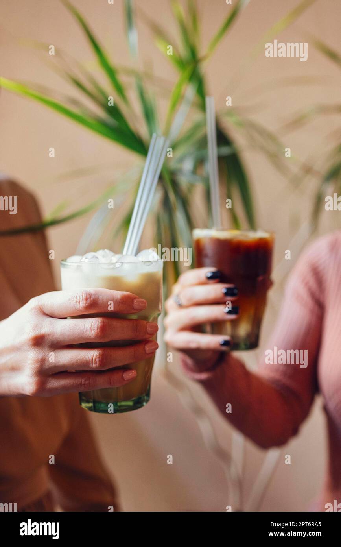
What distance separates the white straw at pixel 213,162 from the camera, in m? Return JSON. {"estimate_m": 0.690}
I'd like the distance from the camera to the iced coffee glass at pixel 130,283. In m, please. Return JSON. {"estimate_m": 0.543}
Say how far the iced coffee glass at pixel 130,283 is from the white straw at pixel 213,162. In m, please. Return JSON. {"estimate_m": 0.200}
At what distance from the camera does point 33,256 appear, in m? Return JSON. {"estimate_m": 0.798}
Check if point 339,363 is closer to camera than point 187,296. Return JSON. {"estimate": false}
